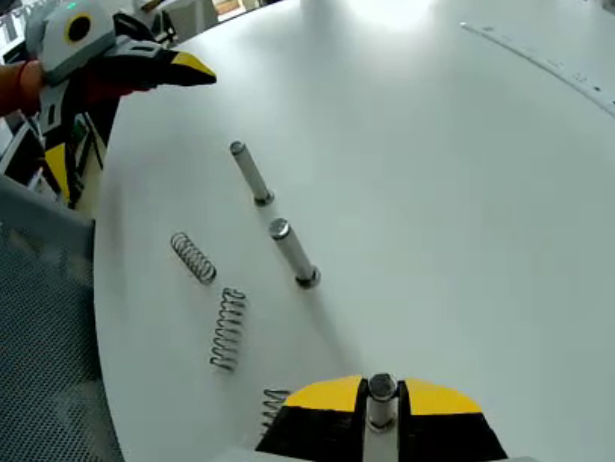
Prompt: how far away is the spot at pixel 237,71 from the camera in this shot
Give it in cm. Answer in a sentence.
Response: In this image, the depth of the spot at pixel 237,71 is roughly 41.8 cm.

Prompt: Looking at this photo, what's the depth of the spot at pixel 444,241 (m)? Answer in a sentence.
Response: The z-distance from the camera to the spot at pixel 444,241 is 0.198 m.

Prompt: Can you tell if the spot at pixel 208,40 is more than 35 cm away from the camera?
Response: yes

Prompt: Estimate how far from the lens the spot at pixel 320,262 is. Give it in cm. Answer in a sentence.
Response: The estimated depth of the spot at pixel 320,262 from the camera is 21.4 cm.

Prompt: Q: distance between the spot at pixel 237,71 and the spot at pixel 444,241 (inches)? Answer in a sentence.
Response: The distance from the spot at pixel 237,71 to the spot at pixel 444,241 is 14.9 in.

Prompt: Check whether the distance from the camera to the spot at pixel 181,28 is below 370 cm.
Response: yes

